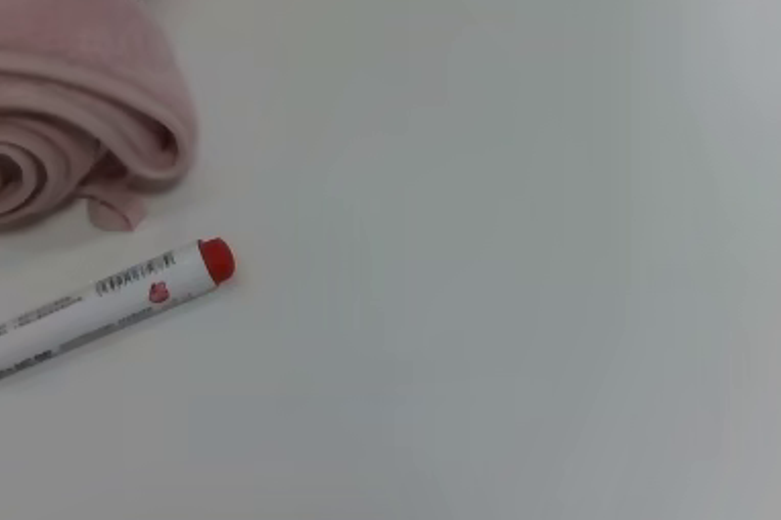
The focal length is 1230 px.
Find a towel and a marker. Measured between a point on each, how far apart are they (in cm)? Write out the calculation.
Towel: pixel (27, 66), depth: about 37.9 cm
Marker: pixel (48, 320), depth: about 39.2 cm
Gap in the image plane: about 7.9 cm
Depth gap = 39.2 - 37.9 = 1.3 cm
Distance = sqrt(gap in the image plane^2 + depth gap^2) = sqrt(7.9^2 + 1.3^2) = 8.0 cm
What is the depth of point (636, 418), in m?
0.365
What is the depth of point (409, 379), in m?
0.381
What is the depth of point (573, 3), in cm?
47.3
